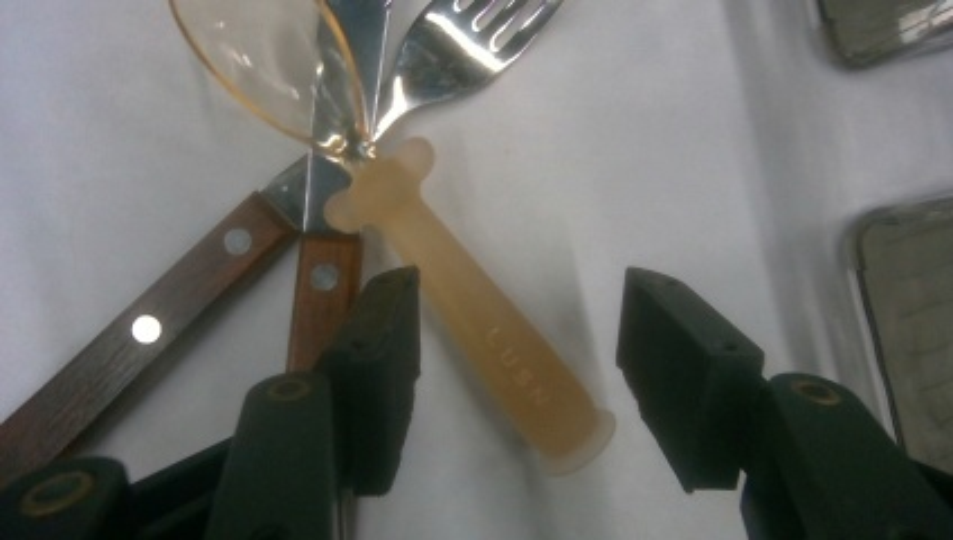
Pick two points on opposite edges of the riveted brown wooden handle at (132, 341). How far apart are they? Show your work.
True span ≈ 1.3 cm
Edges: (113, 320), (152, 363)
Apparent span = √((152 − 113)² + (363 − 320)²) = 58 px
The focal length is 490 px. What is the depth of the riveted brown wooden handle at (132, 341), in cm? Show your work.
Distance = focal length × true span ÷ apparent span = 490 × 1.3 ÷ 58 = 11.0 cm
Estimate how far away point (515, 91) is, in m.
0.123
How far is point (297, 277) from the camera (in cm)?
10.8
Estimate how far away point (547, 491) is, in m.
0.123
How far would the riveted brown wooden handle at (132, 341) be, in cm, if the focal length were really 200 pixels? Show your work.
Distance = focal length × true span ÷ apparent span = 200 × 1.3 ÷ 58 = 4.5 cm
